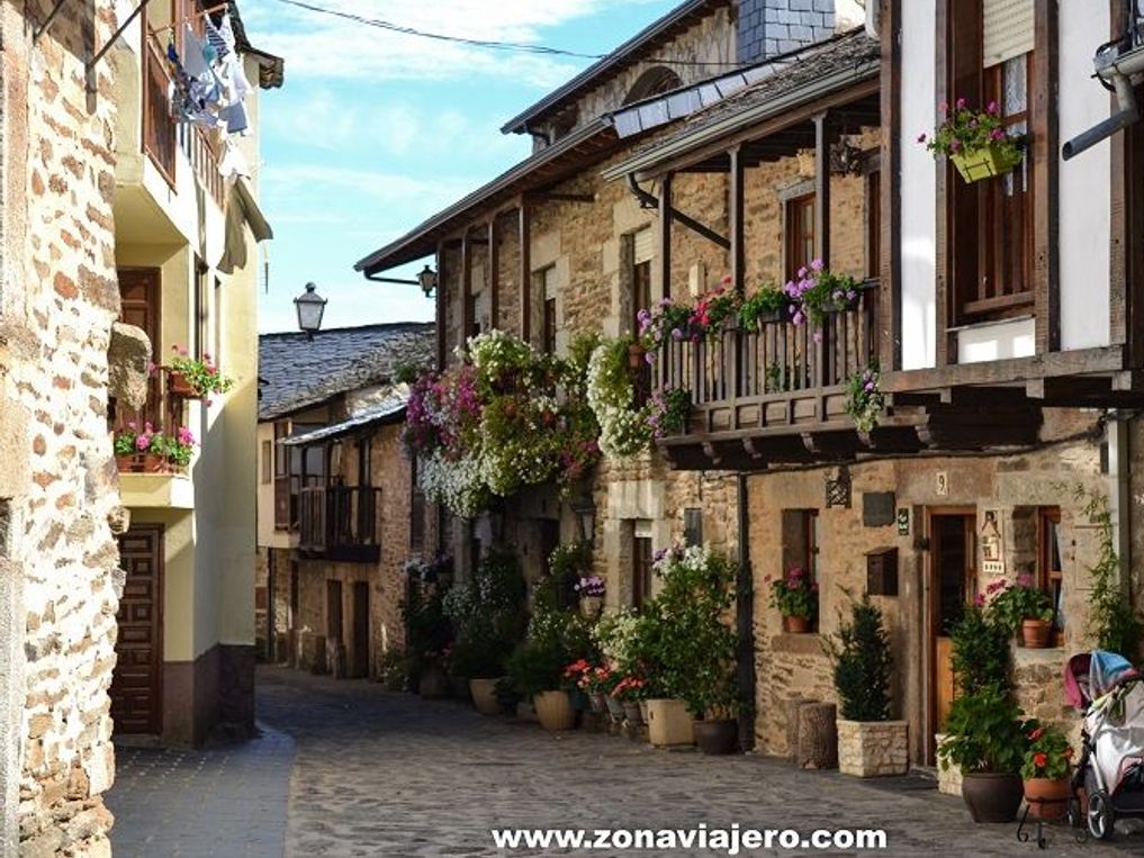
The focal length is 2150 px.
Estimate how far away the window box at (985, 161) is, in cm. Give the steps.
Opposite edges: (956, 170), (1021, 153)
Physical size ≈ 36.4 cm
Size in pixels = √((1021 − 956)² + (170 − 153)²) = 67 px
Depth = focal length × physical size ÷ size in pixels = 2150 × 36.4 ÷ 67 = 1168.1 cm
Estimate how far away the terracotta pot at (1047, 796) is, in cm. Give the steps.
Opposite edges: (1023, 792), (1071, 792)
Physical size ≈ 27.8 cm
Size in pixels = 1071 − 1023 = 48 px
Depth = focal length × physical size ÷ size in pixels = 2150 × 27.8 ÷ 48 = 1245.2 cm
